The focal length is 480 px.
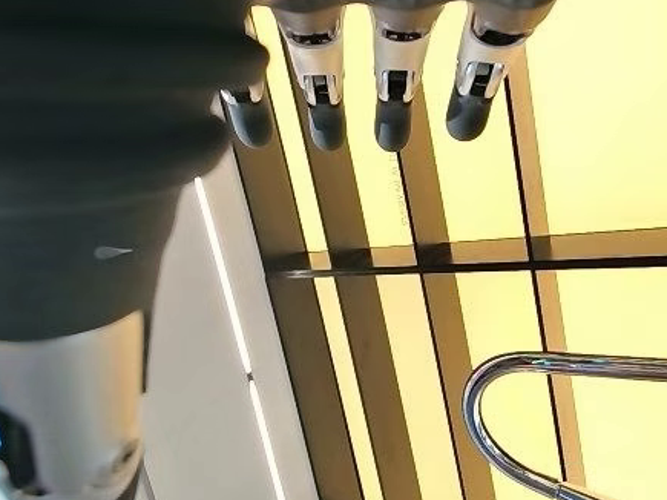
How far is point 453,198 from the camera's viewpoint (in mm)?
863

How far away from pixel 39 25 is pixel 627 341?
0.902 m

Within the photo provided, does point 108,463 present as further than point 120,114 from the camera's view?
Yes

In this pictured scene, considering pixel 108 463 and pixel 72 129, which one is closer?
pixel 72 129

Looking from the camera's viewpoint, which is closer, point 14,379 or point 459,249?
point 14,379

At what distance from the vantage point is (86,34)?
0.046 meters

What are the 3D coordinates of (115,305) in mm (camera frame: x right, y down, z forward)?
(-27, 7, 60)

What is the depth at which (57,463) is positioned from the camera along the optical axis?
68mm

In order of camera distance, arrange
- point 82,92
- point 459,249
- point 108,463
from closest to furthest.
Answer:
point 82,92 < point 108,463 < point 459,249

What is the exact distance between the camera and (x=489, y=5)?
90mm

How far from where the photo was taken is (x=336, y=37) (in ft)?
0.402

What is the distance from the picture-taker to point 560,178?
0.771 m

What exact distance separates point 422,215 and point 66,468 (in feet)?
2.840

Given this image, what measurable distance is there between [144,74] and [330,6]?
0.178ft

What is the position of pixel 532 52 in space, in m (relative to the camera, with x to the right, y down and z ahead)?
(0.296, -0.292, 0.736)

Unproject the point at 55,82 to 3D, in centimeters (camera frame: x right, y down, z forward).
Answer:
(-2.6, -1.6, 4.6)

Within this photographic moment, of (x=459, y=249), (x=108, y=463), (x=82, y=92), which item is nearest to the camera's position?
(x=82, y=92)

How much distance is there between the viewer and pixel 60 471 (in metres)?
0.068

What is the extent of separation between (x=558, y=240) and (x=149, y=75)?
0.845 metres

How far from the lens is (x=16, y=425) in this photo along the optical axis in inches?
2.49

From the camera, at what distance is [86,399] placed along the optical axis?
64 millimetres
